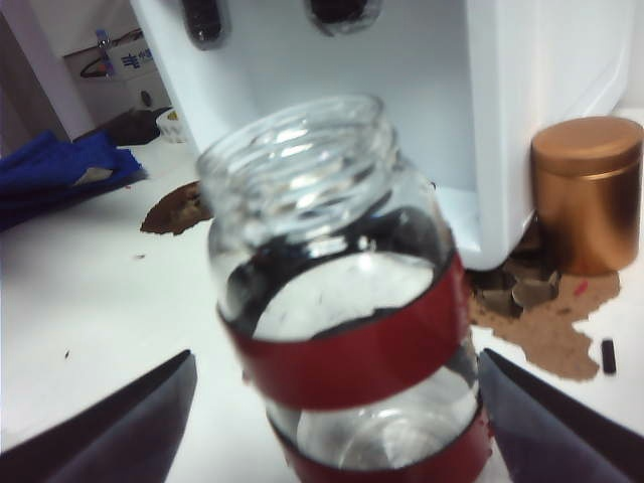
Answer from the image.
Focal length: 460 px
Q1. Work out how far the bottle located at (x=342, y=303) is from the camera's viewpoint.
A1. The bottle located at (x=342, y=303) sits about 3.6 in away.

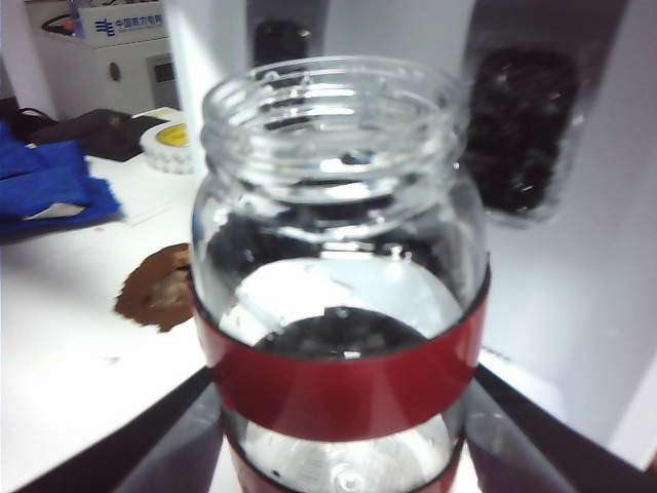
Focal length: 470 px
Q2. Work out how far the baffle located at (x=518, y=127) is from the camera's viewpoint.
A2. The baffle located at (x=518, y=127) sits about 5.8 in away.

